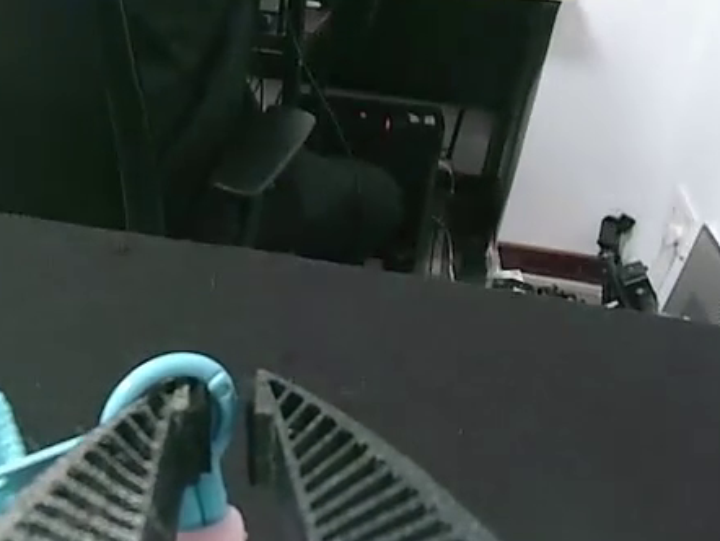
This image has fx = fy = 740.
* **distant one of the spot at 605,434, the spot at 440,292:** the spot at 440,292
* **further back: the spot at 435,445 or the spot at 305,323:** the spot at 305,323
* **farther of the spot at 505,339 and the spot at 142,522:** the spot at 505,339
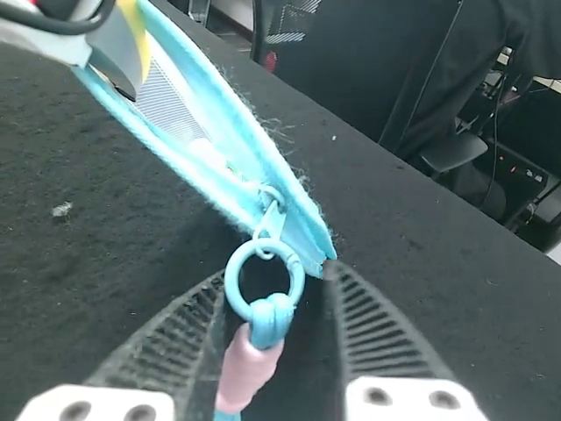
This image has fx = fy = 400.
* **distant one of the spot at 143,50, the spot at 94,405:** the spot at 143,50
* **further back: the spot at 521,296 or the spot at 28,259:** the spot at 521,296
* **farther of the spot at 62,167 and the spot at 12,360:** the spot at 62,167
